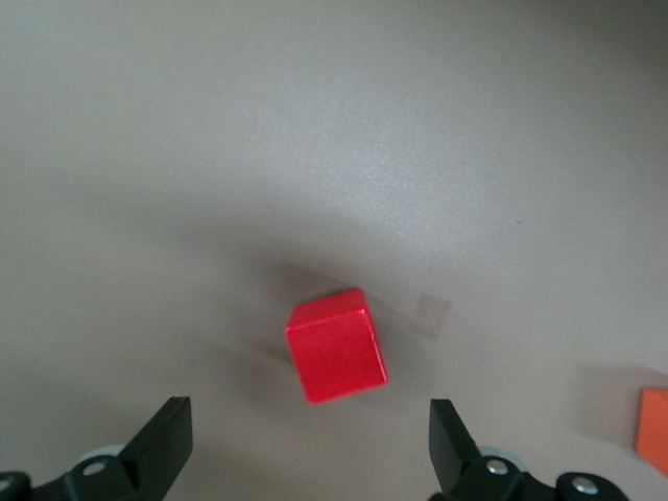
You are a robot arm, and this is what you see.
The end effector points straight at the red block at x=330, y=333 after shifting 6 millimeters right and 13 millimeters up.
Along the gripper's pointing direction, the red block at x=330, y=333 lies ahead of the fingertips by 64 millimeters.
